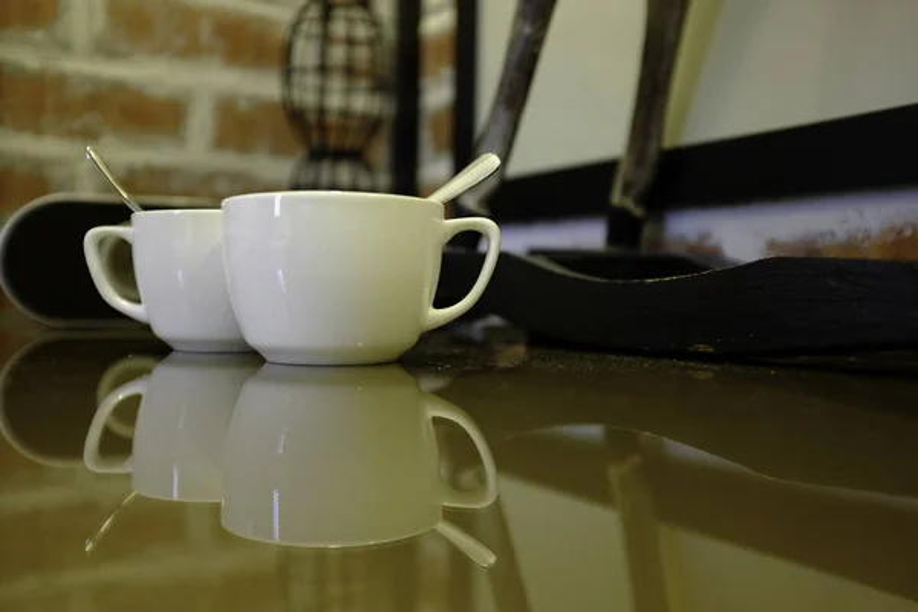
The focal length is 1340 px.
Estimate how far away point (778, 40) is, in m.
0.719
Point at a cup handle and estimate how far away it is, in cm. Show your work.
Location: (482, 277)
Edges: (445, 323), (487, 219)
Size in the image = √((487 - 445)² + (323 - 219)²) = 112 px
Actual size ≈ 4.7 cm
Depth = focal length × actual size / size in the image = 1340 × 4.7 / 112 = 56.2 cm
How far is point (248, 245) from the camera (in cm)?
51.8
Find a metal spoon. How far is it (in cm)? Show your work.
Location: (467, 178)
Edges: (429, 199), (499, 158)
Size in the image = √((499 - 429)² + (199 - 158)²) = 81 px
Actual size ≈ 3.4 cm
Depth = focal length × actual size / size in the image = 1340 × 3.4 / 81 = 56.2 cm
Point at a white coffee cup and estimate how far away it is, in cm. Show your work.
Location: (340, 274)
Edges: (227, 274), (493, 268)
Size in the image = √((493 - 227)² + (274 - 268)²) = 266 px
Actual size ≈ 10.3 cm
Depth = focal length × actual size / size in the image = 1340 × 10.3 / 266 = 51.9 cm
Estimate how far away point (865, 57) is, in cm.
66.3
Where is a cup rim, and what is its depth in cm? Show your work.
Location: (328, 196)
Edges: (225, 198), (441, 204)
Size in the image = √((441 - 225)² + (204 - 198)²) = 216 px
Actual size ≈ 8.2 cm
Depth = focal length × actual size / size in the image = 1340 × 8.2 / 216 = 50.9 cm
